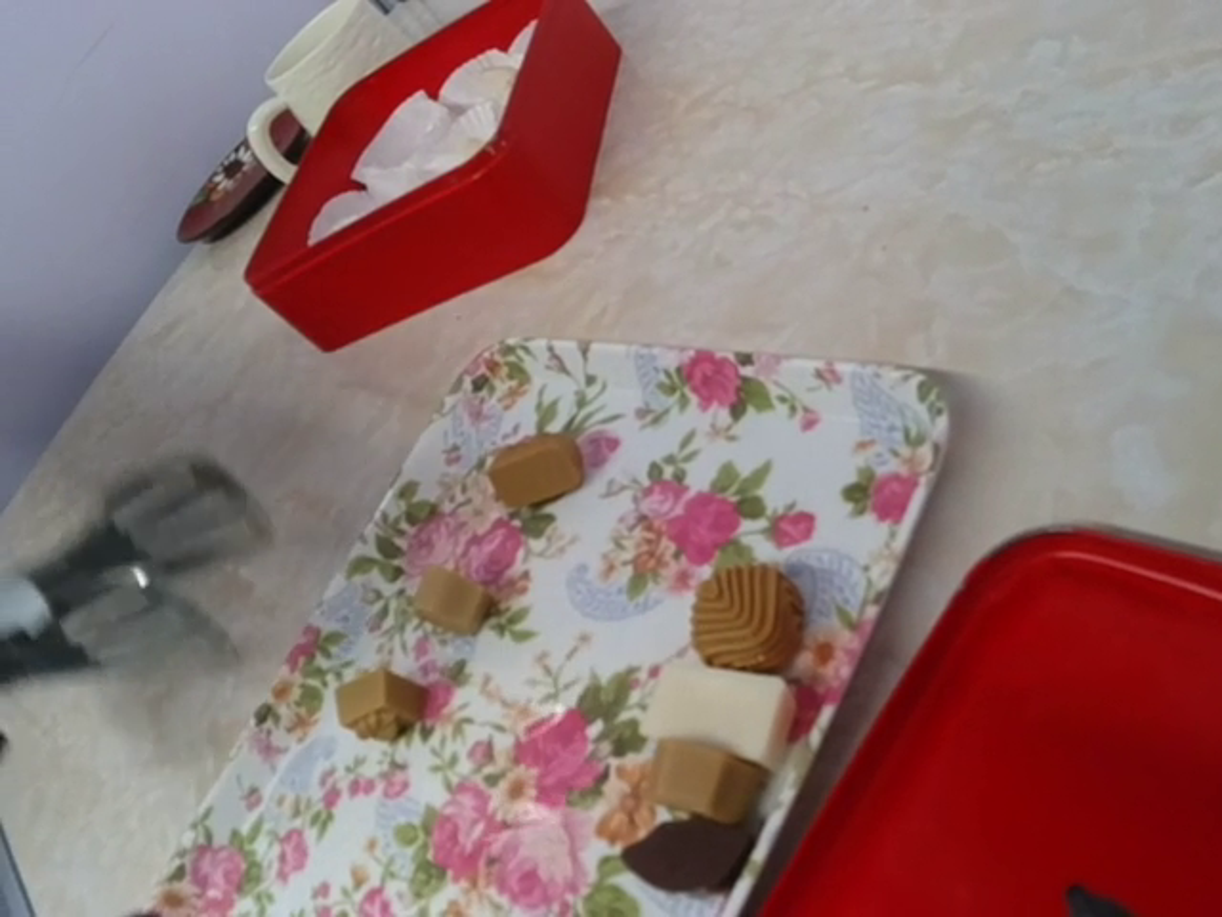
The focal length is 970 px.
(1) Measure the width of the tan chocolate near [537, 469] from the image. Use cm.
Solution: 2.2cm
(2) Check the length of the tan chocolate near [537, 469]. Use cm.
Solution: 3.3cm
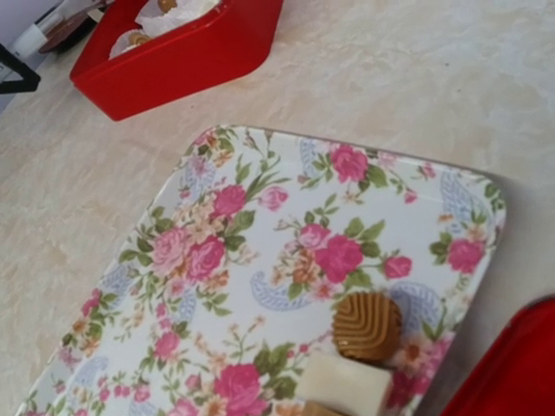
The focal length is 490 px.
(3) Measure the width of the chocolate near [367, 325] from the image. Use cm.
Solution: 2.7cm
